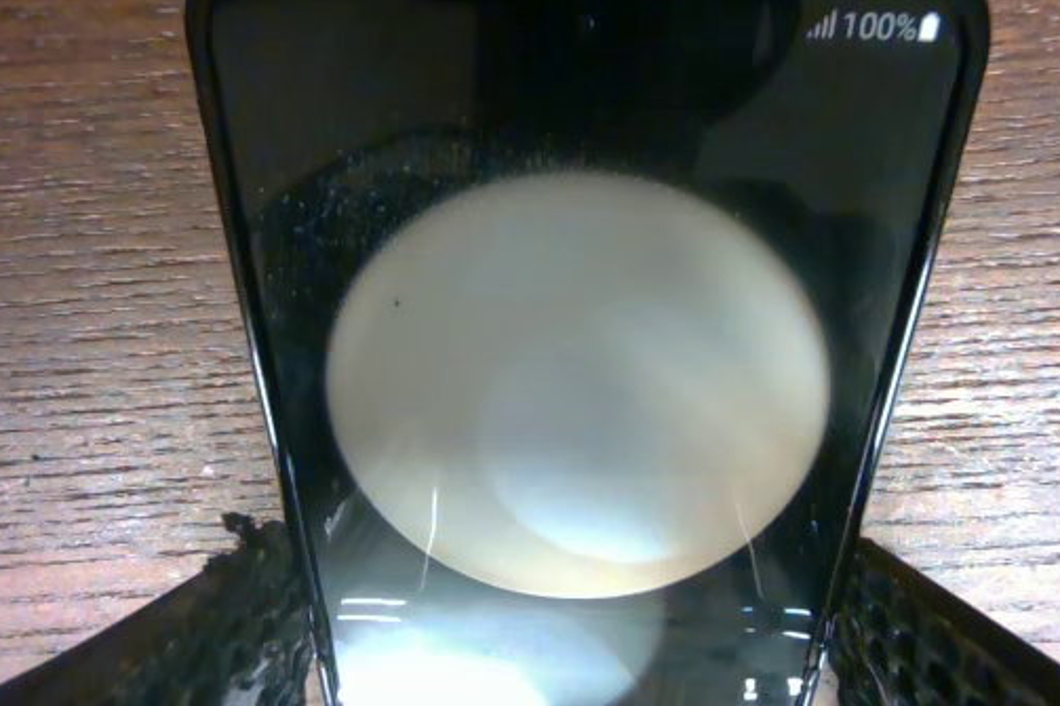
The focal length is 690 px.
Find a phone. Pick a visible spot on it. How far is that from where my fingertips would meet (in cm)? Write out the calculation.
Where the fingertips would meet: at (577, 569), depth ≈ 9.5 cm
Phone: at (586, 159), depth ≈ 6.3 cm
Forward = object depth - fingertip depth = 6.3 - 9.5 = -3.2 cm
Right of the fingertips ≈ 0.1 cm
Down from the fingertips ≈ -4.9 cm
Total distance = √(forward² + right² + down²) = √((-3.2)² + 0.1² + (-4.9)²) = 5.9 cm
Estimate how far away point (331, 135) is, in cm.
6.3
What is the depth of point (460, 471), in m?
0.077
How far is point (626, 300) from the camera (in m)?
0.068
